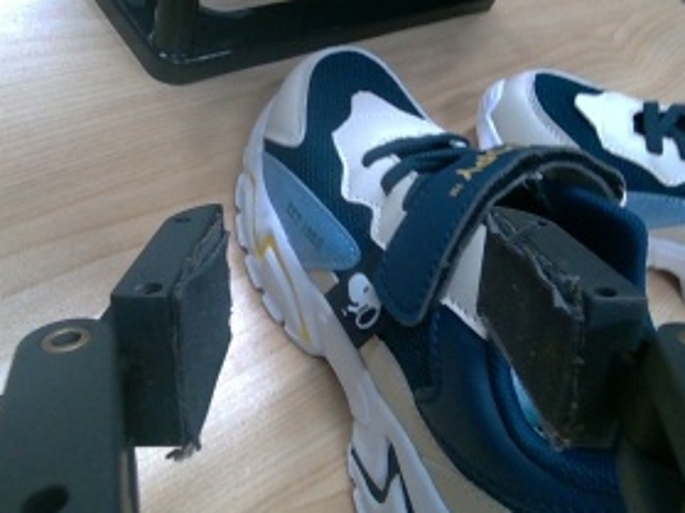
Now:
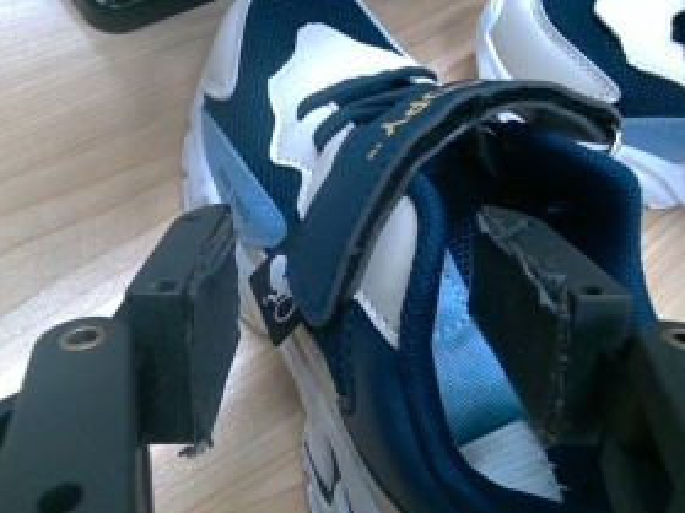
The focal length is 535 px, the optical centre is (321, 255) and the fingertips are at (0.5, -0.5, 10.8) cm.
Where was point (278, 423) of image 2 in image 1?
[325, 433]
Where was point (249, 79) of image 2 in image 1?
[315, 132]
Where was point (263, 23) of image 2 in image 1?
[324, 87]
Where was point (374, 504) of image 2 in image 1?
[436, 494]
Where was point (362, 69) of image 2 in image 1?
[408, 132]
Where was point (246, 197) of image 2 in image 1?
[319, 227]
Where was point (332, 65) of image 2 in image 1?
[384, 126]
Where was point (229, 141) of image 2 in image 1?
[301, 180]
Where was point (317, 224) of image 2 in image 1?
[406, 246]
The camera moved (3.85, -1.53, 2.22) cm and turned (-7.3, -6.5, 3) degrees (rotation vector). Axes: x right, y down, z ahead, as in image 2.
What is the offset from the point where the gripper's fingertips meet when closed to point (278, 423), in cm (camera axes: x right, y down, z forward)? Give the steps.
In image 1: (325, 433)
Lens distortion: small
Corrected for the turn = (325, 433) rotated by (7.3, 6.5, -3) degrees = (392, 359)
Shift in x = 392 - 278 = 114 px
Pixels from centre = 392 - 321 = 71 px
Depth = (focal length · move right - pixels from centre · move ahead) / shift = (535 · 3.85 - 71 · 2.22) / 114 = (2059.75 - 157.62) / 114 = 1902.13 / 114 = 16.7 cm
Right of the camera = (x - centre x) · depth / focal length = (278 - 321) · 16.7 / 535 = -1.3 cm
Down from the camera = (y - centre y) · depth / focal length = (423 - 255) · 16.7 / 535 = 5.2 cm
From the fingertips = (right, down, depth) - fingertips = (-1.3, 5.2, 16.7) - (0.5, -0.5, 10.8) = (-1.8, 5.7, 5.9) cm
Would the fingertips close on that exact spot? no
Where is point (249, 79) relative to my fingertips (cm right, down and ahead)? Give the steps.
In image 1: (315, 132)
Lens distortion: small
Corrected for the turn = (315, 132) rotated by (7.3, 6.5, -3) degrees = (368, 56)
Shift in x = 368 - 249 = 119 px
Pixels from centre = 368 - 321 = 47 px
Depth = (focal length · move right - pixels from centre · move ahead) / shift = (535 · 3.85 - 47 · 2.22) / 119 = (2059.75 - 104.34) / 119 = 1955.41 / 119 = 16.4 cm
Right of the camera = (x - centre x) · depth / focal length = (249 - 321) · 16.4 / 535 = -2.2 cm
Down from the camera = (y - centre y) · depth / focal length = (79 - 255) · 16.4 / 535 = -5.4 cm
From the fingertips = (right, down, depth) - fingertips = (-2.2, -5.4, 16.4) - (0.5, -0.5, 10.8) = (-2.7, -4.9, 5.6) cm
Would the fingertips close on that exact spot? no
